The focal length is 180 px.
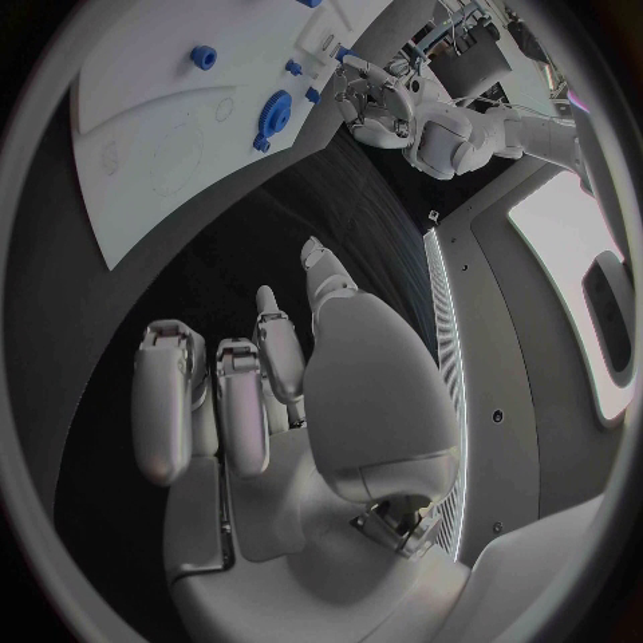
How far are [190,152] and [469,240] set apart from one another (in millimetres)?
2719

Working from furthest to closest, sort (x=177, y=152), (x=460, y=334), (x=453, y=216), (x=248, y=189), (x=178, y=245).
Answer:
(x=453, y=216) → (x=460, y=334) → (x=248, y=189) → (x=178, y=245) → (x=177, y=152)

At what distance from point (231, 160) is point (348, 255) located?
0.867 metres

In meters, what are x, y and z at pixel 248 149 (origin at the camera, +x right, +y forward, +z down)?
(-0.098, 0.209, -0.200)

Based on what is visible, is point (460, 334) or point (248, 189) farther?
point (460, 334)

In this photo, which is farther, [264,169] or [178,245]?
[264,169]

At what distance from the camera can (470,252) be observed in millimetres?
1641

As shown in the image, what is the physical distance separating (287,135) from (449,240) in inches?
108.67

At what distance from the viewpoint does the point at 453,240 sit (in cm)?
202.5

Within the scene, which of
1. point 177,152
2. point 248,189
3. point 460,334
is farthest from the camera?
point 460,334

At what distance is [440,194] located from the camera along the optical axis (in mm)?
2241

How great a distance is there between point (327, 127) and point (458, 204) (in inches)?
119.30

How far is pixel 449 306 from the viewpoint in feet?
5.288

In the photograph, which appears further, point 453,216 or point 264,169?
point 453,216

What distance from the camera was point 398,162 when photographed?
2.178m

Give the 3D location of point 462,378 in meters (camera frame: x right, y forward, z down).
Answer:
(1.194, 1.160, 0.376)

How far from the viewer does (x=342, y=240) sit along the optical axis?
999 mm

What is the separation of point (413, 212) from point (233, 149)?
322.5 cm

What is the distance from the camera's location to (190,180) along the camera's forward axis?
6.00 inches

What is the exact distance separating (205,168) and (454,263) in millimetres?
2539

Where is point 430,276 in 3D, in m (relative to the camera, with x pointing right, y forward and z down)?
(1.502, 2.071, -0.464)

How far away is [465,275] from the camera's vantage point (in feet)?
5.242

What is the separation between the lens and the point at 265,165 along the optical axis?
318 mm
